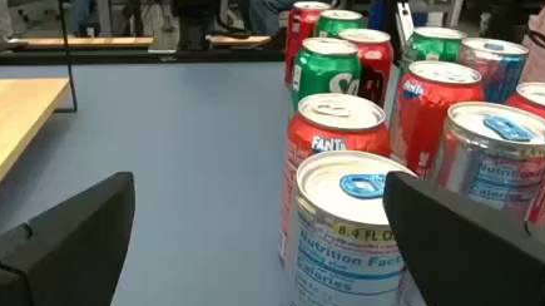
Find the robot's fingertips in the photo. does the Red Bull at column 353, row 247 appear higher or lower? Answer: lower
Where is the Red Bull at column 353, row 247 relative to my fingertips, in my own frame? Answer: right 1.6 in, down 1.7 in and forward 1.3 in
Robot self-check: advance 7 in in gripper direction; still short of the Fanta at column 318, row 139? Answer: no
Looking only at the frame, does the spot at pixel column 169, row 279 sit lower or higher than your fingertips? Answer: lower
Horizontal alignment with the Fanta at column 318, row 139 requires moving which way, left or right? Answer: right
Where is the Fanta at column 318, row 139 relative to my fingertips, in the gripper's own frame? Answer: right 1.9 in, down 1.6 in and forward 5.2 in
